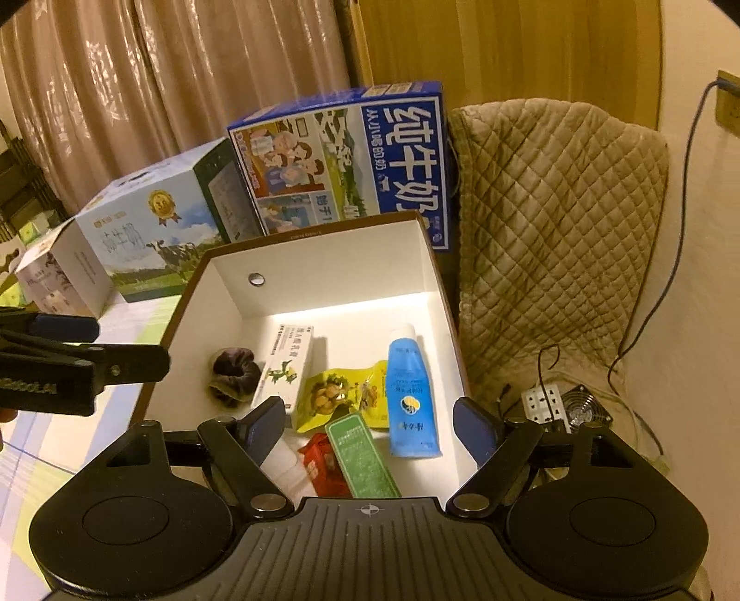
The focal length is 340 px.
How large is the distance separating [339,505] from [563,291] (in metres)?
0.623

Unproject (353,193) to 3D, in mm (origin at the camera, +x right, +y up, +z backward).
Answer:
(-21, 167, -432)

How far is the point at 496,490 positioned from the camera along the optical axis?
2.42 inches

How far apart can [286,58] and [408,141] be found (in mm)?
992

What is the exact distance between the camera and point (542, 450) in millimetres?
78

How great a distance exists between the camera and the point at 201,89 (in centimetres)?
103.7

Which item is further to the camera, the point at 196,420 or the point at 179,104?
the point at 179,104

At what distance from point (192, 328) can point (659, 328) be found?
2.543ft

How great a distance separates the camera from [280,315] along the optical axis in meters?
0.437

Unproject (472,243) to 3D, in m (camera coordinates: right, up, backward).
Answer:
(0.157, 0.117, -0.502)

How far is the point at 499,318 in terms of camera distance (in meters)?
0.589

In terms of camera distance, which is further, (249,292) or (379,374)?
(249,292)

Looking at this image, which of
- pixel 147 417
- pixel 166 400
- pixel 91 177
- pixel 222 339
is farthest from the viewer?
pixel 91 177

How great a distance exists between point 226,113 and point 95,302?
979 millimetres

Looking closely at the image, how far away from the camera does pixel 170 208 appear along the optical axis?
40.3 centimetres

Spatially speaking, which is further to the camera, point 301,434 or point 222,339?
point 222,339

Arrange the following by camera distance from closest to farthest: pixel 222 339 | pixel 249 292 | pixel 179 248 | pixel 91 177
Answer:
pixel 222 339 < pixel 249 292 < pixel 179 248 < pixel 91 177

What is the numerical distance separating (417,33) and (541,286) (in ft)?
1.491

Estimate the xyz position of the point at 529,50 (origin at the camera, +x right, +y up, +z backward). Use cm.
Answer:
(22.8, 38.6, -34.1)

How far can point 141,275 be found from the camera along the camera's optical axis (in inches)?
19.33

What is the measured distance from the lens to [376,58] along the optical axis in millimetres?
373

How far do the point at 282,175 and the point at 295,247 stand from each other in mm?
137

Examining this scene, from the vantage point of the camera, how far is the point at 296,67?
0.983 m
